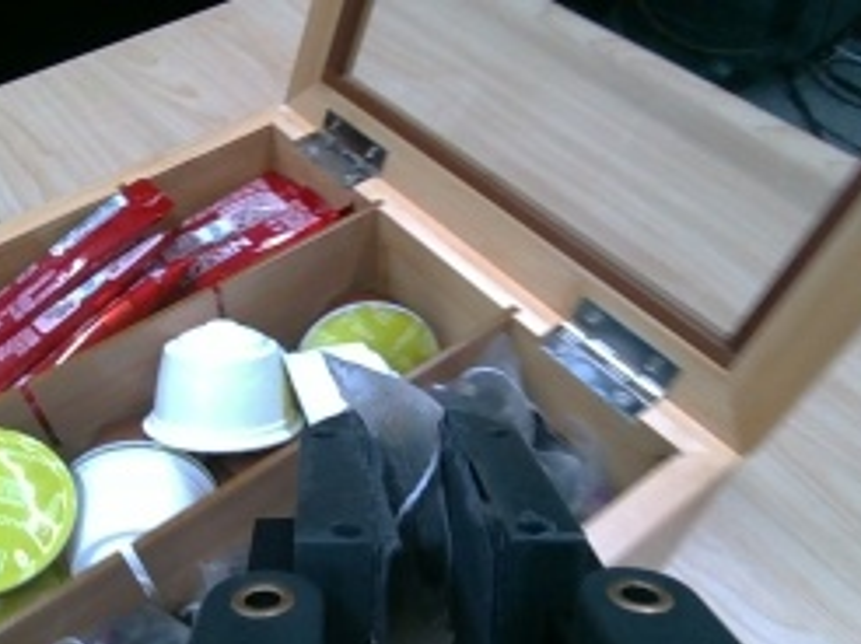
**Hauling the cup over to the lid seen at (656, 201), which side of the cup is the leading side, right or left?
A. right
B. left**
A

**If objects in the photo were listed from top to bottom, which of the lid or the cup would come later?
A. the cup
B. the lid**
A

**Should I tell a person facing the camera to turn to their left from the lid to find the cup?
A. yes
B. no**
B

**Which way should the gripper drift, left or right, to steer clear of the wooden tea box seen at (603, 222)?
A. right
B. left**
B

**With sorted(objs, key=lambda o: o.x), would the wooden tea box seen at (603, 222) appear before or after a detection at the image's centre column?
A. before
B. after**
B

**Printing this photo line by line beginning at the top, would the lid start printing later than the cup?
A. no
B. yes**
A

